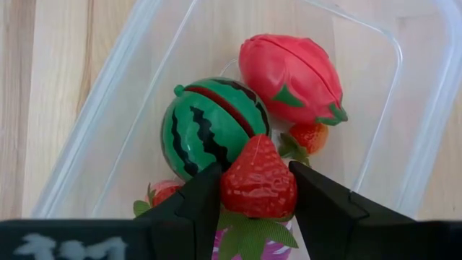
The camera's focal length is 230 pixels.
Teleop here, how wide is the larger red strawberry at (258, 185) so I can set the jaws in millimeters? Roughly is fine. 28mm.
I need to know which of the larger red strawberry at (258, 185) and the striped watermelon ball at (215, 116) is farther from the camera. The striped watermelon ball.
